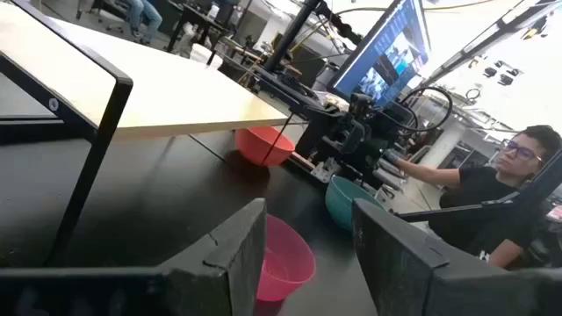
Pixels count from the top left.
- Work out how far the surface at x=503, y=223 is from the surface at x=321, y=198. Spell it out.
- Forty-two centimetres
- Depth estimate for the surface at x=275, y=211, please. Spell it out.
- Fifty centimetres
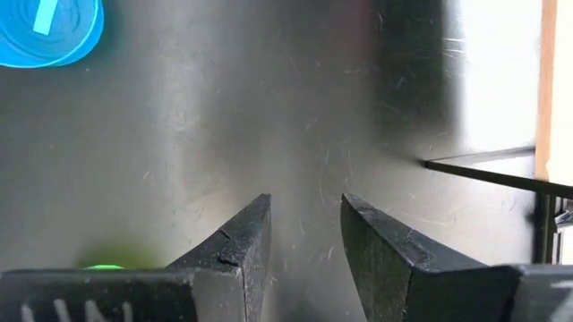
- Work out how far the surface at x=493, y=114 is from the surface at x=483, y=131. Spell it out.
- Three centimetres
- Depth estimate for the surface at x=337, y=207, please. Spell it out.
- Thirty-six centimetres
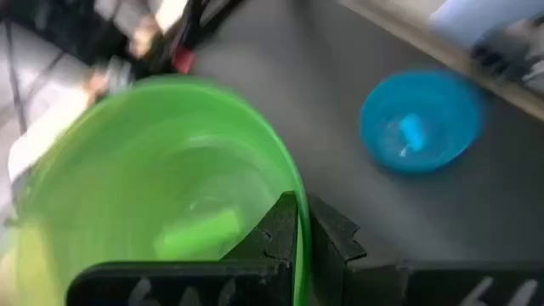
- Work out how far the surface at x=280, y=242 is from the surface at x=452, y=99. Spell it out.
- Thirty-four centimetres
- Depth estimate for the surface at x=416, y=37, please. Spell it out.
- Thirty-nine centimetres
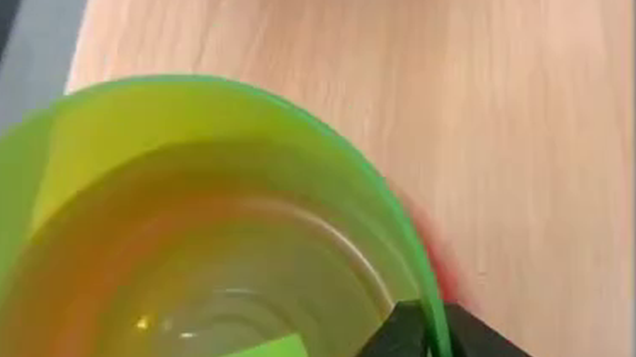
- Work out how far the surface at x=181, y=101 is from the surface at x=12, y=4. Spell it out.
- One hundred fifty-seven centimetres
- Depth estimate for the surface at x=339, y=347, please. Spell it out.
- Fourteen centimetres
